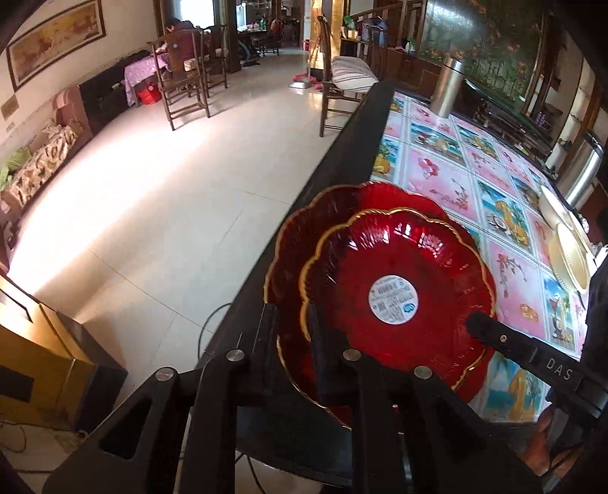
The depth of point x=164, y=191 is 136.6 cm.
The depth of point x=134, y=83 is 214.6 cm.
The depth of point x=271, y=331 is 9.3 cm.
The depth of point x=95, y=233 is 118.2 cm.
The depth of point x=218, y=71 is 247.1 cm.
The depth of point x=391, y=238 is 19.6 cm.
